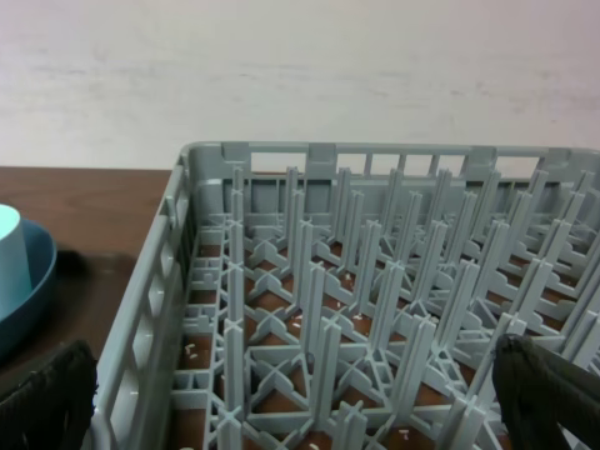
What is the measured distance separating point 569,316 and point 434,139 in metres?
0.329

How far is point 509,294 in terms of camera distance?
383mm

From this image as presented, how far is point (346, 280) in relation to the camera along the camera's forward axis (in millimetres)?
398

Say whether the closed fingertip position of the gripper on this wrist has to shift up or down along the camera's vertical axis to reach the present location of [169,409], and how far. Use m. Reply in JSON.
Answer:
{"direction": "down", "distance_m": 0.084}

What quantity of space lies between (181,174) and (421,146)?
25.5cm

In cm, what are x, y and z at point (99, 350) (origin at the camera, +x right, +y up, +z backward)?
(-15.5, -9.7, -30.6)

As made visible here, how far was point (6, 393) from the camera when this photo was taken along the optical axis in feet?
0.216

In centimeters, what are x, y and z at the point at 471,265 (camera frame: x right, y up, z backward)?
(11.8, -2.8, -28.2)

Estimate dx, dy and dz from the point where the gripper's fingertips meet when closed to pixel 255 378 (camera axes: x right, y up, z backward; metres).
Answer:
(-0.028, -0.073, -0.189)

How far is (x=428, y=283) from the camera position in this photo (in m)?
0.361

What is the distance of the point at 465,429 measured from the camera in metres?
0.254

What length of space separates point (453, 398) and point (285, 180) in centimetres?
25.8

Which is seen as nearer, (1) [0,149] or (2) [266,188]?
(2) [266,188]

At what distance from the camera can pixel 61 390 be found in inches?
3.16

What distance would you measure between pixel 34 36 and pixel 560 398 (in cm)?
63.2

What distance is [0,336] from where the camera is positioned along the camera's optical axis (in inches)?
10.53

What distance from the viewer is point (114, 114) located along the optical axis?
553 mm

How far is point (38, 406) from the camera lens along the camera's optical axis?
73mm

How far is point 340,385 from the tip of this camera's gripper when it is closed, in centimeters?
19.9

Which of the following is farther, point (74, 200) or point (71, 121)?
point (71, 121)

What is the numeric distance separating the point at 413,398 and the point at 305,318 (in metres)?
0.086

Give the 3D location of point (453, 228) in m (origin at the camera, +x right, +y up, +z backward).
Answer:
(0.160, -0.003, -0.429)

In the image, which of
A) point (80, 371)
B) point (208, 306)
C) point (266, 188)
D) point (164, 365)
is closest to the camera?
point (80, 371)

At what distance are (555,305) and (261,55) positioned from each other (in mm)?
438

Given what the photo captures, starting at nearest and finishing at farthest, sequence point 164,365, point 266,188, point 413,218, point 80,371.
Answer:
1. point 80,371
2. point 164,365
3. point 413,218
4. point 266,188

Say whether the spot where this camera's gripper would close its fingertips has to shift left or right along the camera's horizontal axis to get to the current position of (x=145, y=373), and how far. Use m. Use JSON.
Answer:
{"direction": "left", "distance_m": 0.081}

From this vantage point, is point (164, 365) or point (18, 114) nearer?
point (164, 365)
